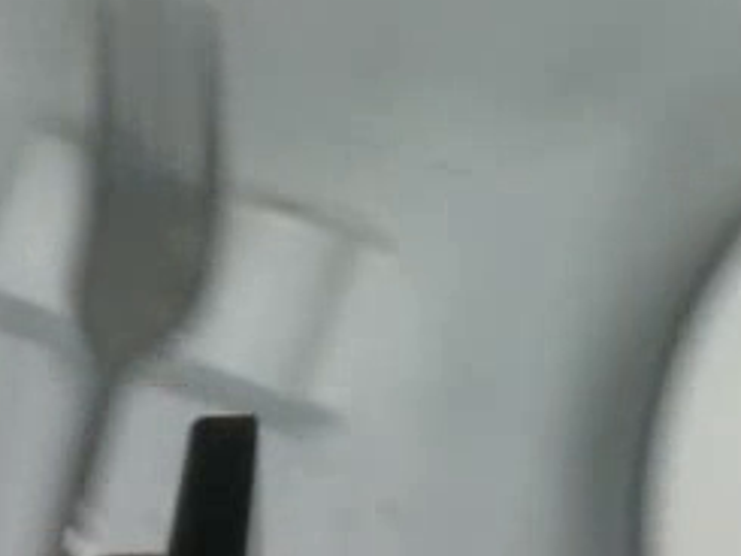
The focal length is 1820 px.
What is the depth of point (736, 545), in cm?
29.5
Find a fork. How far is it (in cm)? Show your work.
Pixel: (158, 52)
Endpoints: (76, 276), (203, 286)
Span in the image = √((203 − 76)² + (286 − 276)²) = 127 px
Physical span ≈ 2.4 cm
Depth = focal length × physical span ÷ span in the image = 1820 × 2.4 ÷ 127 = 34.4 cm
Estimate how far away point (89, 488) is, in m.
0.342
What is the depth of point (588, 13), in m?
0.336
